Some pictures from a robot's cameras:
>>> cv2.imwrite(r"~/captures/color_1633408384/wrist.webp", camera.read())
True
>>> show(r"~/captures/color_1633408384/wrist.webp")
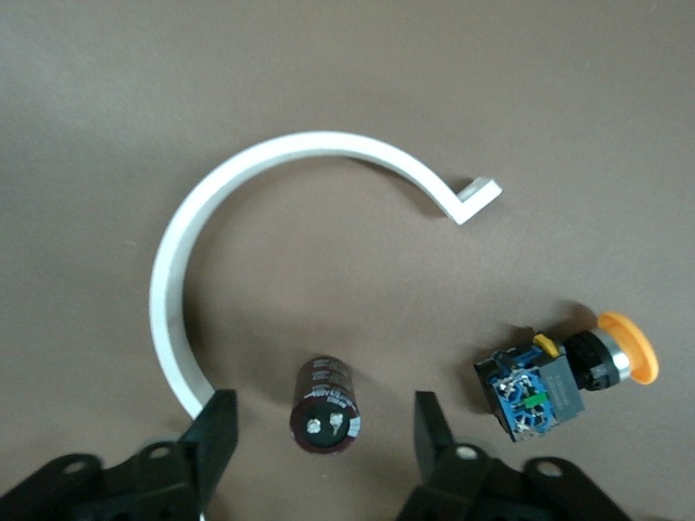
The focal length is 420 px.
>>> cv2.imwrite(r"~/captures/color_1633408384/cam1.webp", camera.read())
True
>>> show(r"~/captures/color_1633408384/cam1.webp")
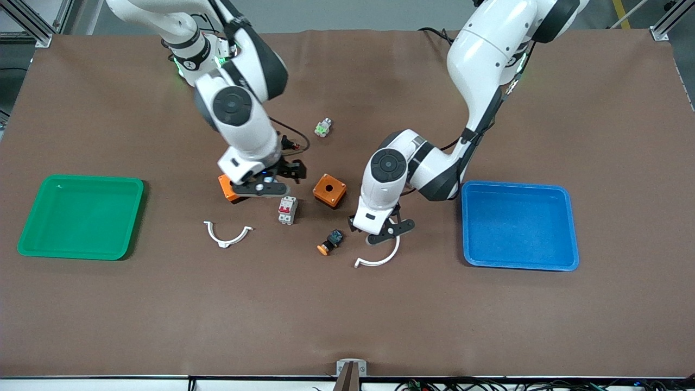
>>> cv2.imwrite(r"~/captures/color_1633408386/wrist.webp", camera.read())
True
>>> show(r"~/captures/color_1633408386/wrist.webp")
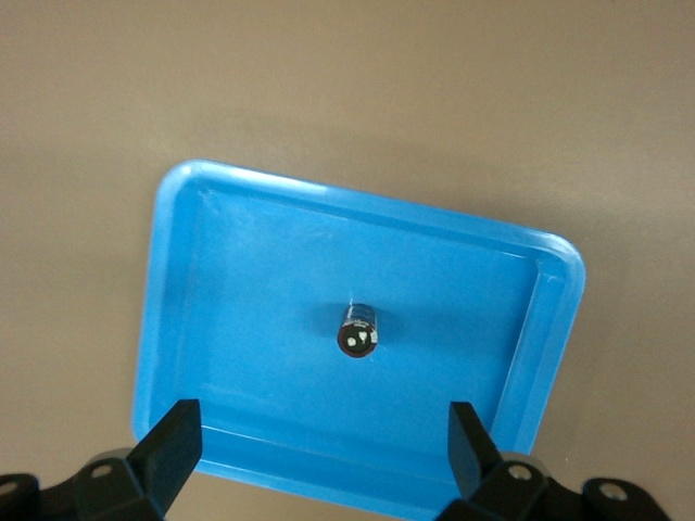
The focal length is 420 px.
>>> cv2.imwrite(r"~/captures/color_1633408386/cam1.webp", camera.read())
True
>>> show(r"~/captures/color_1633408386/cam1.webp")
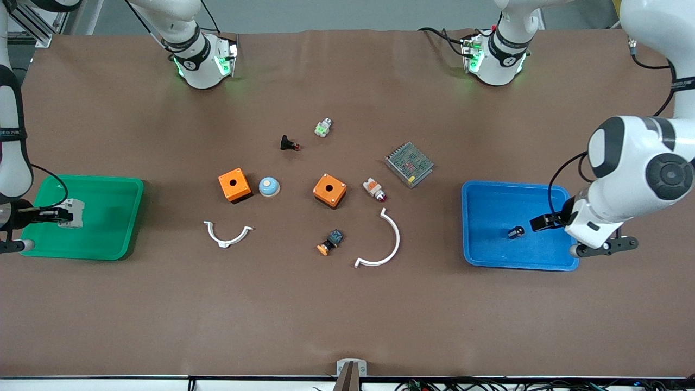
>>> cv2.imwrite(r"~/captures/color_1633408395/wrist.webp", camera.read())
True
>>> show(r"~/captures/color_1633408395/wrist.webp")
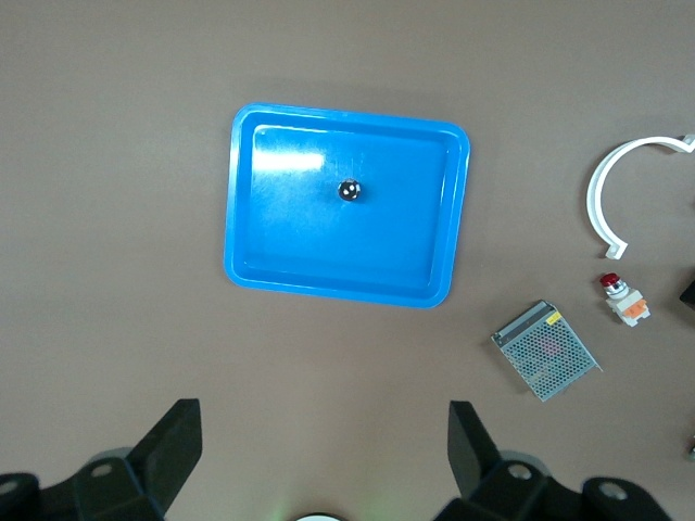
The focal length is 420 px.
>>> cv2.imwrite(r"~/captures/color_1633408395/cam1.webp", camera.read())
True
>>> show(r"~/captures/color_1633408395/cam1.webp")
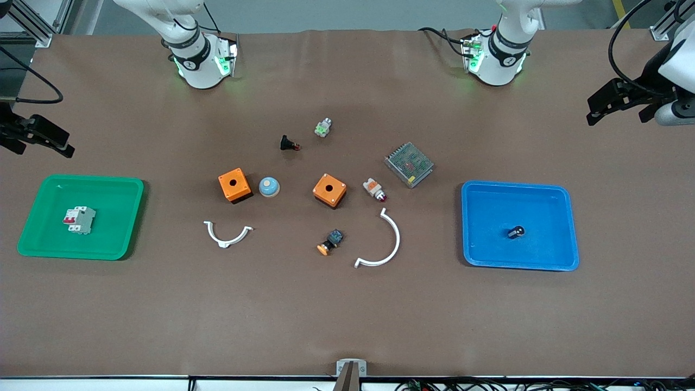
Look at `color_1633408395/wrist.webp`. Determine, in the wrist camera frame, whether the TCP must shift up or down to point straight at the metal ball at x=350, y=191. Shift up.
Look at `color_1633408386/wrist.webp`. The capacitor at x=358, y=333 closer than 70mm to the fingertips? No.
